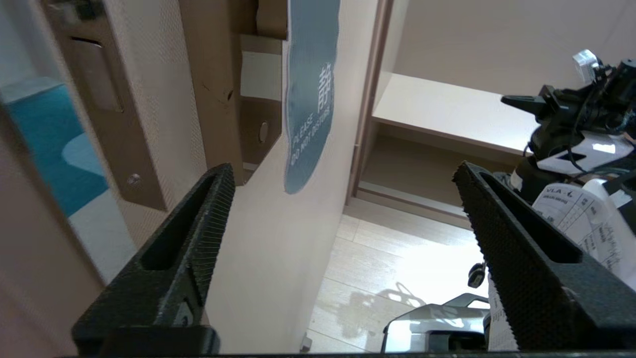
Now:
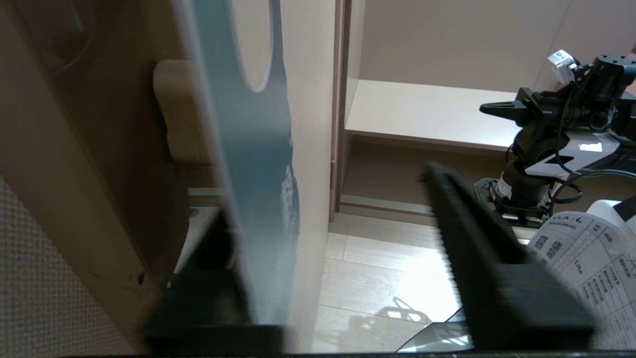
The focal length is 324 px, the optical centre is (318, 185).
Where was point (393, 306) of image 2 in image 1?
[395, 290]
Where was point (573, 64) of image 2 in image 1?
[595, 64]
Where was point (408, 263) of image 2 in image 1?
[415, 253]
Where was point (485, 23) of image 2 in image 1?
[524, 30]
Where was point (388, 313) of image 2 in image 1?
[389, 295]
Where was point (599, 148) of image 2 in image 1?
[612, 150]
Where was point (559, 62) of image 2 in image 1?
[583, 60]
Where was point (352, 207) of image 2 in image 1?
[369, 194]
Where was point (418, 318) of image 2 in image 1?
[417, 304]
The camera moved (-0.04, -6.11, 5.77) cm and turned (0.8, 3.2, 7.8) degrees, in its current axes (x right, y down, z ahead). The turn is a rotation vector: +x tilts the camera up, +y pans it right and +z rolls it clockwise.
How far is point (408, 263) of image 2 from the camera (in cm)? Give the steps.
In image 1: (415, 253)
Lens distortion: small
Without the rotation = (415, 253) rotated by (-0.8, -3.2, -7.8) degrees = (404, 244)
Disparity in y = 244 - 263 = -19 px
Pixels from centre = 244 - 185 = 59 px
Depth = (focal length × move down - pixels from centre × move ahead) / disparity = (324 × (-6.11) - 59 × 5.77) / (-19) = (-1979.64 - 340.43) / (-19) = -2320.07 / (-19) = 122.1 cm
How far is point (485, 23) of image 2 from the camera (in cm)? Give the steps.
In image 1: (524, 30)
Lens distortion: small
Without the rotation = (524, 30) rotated by (-0.8, -3.2, -7.8) degrees = (477, 16)
Disparity in x = 477 - 485 = -8 px, too small to triangulate
Estimated depth ≈ 127.6 cm
